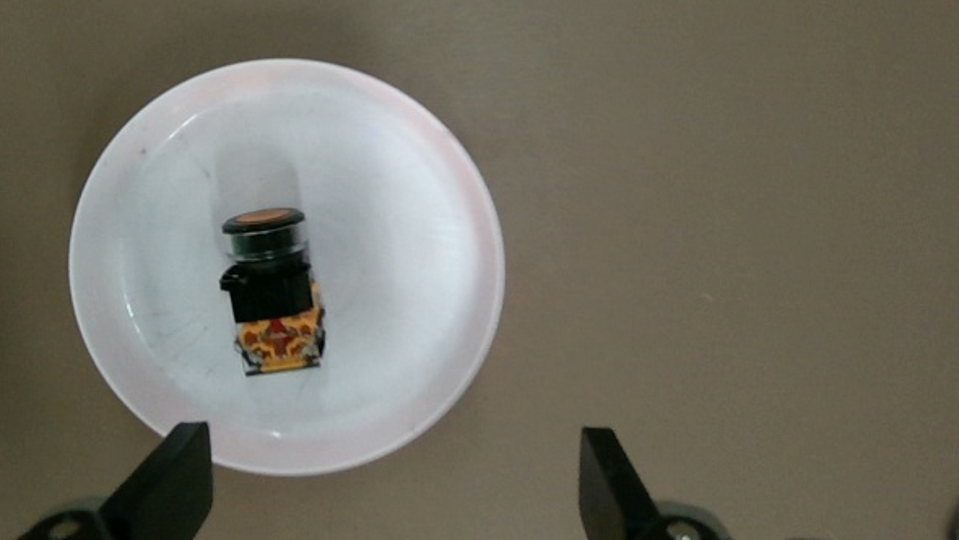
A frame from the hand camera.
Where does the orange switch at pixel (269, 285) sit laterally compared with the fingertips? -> 6.0 cm left.
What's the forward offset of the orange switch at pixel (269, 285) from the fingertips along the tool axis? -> 9.7 cm.
